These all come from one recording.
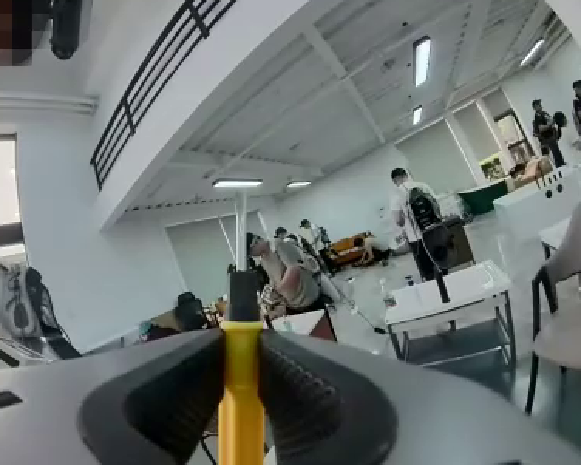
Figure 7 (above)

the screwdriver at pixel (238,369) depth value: 0.10 m
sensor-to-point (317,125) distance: 3.46 m
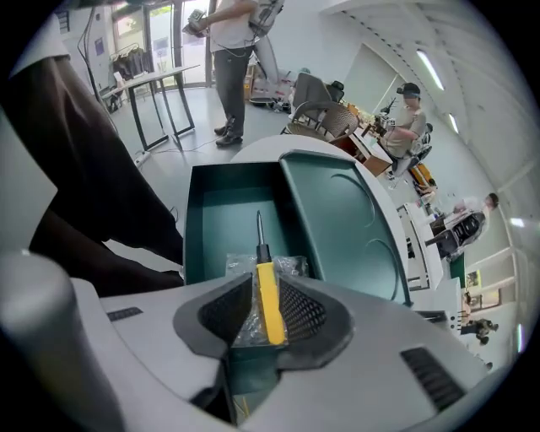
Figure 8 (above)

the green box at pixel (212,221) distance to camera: 0.17 m
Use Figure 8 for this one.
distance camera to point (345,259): 0.11 m
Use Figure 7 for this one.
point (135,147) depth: 2.06 m
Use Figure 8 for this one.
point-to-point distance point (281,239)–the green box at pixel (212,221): 0.10 m
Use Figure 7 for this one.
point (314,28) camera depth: 1.39 m
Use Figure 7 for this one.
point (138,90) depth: 1.98 m
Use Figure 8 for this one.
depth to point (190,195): 0.13 m
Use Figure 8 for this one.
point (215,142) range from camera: 1.17 m
